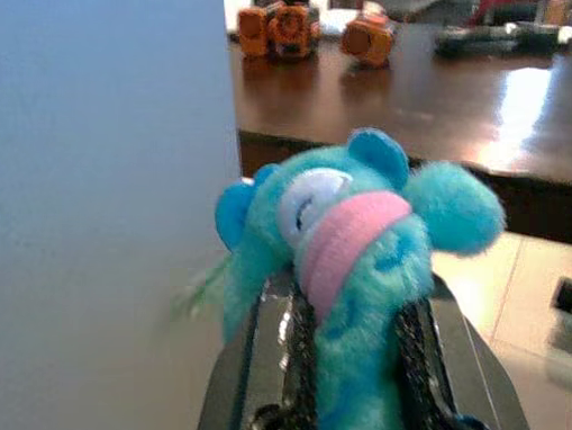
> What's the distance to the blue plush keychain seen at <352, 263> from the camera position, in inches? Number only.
3
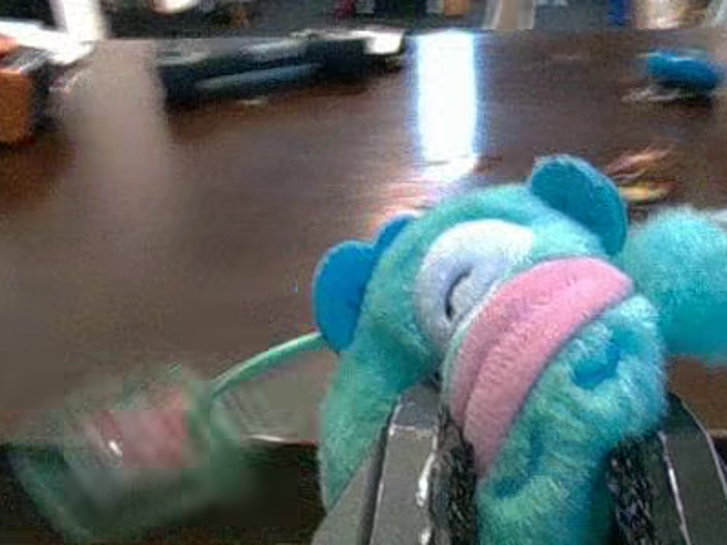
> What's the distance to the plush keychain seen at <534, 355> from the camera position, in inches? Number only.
3
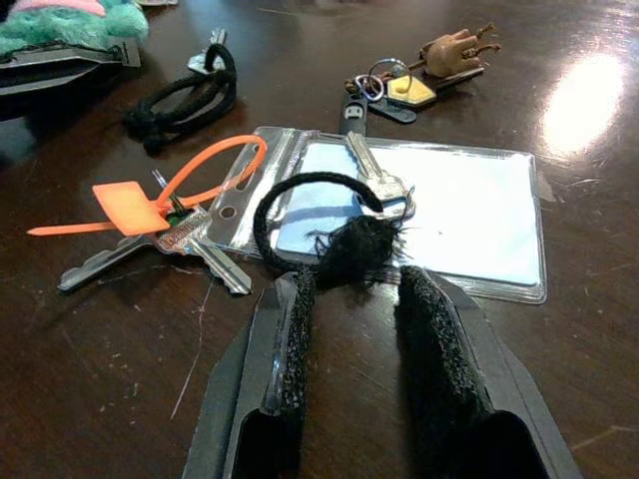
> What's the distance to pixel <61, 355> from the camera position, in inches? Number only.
5
